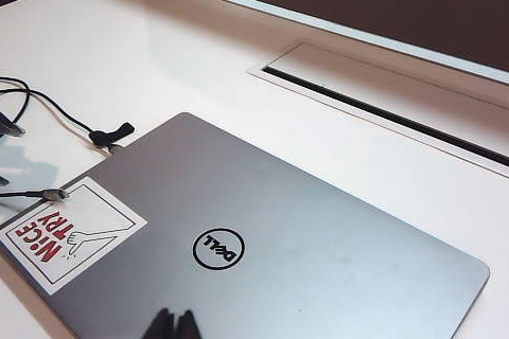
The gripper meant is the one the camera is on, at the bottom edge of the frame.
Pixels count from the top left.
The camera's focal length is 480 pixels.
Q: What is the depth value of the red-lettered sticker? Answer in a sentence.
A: The distance from the camera to the red-lettered sticker is 397 mm.
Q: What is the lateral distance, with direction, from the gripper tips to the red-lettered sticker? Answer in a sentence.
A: Centering the tool tip on the red-lettered sticker calls for a sideways translation of 122 mm left.
